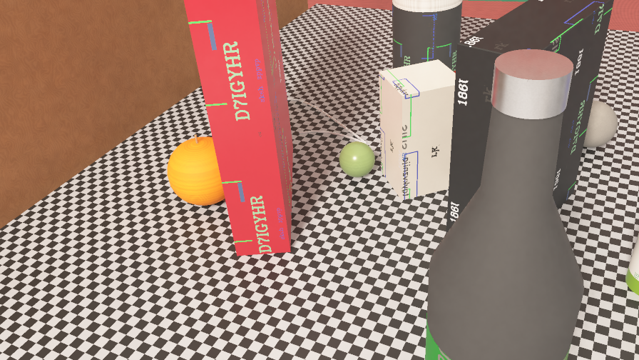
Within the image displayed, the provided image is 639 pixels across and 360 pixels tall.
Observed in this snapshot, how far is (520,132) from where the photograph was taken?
0.239m

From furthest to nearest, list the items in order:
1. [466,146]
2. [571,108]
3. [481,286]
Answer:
1. [571,108]
2. [466,146]
3. [481,286]

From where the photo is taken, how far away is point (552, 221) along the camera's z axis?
0.869 feet

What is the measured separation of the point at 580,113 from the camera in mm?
572

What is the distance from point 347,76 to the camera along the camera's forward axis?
3.103 feet

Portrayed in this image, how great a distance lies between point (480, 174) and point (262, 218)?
0.695 feet

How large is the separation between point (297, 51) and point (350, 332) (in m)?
0.645

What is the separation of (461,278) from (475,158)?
24.9 centimetres

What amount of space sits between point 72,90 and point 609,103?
72.3cm

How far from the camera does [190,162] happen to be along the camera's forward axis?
639 millimetres

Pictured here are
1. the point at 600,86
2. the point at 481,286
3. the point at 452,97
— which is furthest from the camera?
the point at 600,86

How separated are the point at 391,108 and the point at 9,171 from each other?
0.461 meters

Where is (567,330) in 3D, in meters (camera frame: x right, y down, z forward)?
(0.119, 0.072, 0.282)

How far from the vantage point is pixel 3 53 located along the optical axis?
0.668 m

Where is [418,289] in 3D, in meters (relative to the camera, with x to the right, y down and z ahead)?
(0.093, 0.103, 0.550)

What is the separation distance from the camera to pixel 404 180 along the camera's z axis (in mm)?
648

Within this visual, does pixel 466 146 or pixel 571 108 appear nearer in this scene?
pixel 466 146

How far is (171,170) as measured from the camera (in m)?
0.651

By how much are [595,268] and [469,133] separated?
0.620 ft

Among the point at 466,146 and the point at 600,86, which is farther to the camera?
the point at 600,86

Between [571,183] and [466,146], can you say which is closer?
[466,146]

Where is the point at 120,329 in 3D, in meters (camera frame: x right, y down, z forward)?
(-0.182, 0.137, 0.537)

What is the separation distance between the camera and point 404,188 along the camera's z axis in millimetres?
655
